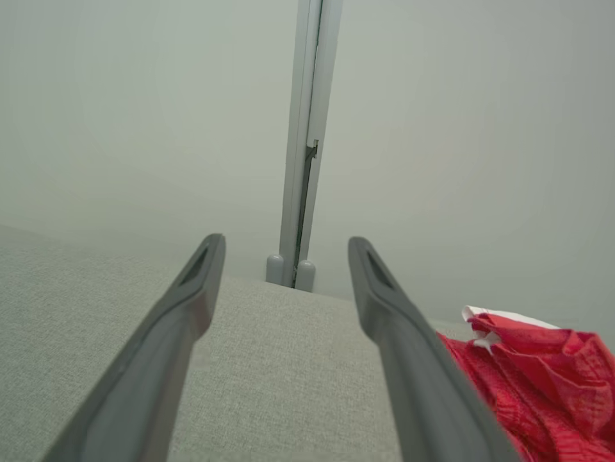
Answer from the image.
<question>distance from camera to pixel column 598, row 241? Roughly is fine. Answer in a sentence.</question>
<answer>Looking through the camera, pixel column 598, row 241 is about 544 mm away.</answer>
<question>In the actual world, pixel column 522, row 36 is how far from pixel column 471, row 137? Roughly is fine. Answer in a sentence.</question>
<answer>The 3D distance between pixel column 522, row 36 and pixel column 471, row 137 comes to 151 mm.</answer>
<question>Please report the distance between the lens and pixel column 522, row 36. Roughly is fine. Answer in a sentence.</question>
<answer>The distance from the camera to pixel column 522, row 36 comes out to 448 mm.</answer>
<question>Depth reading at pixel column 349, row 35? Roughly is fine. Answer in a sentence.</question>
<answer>Looking through the camera, pixel column 349, row 35 is about 492 mm away.</answer>
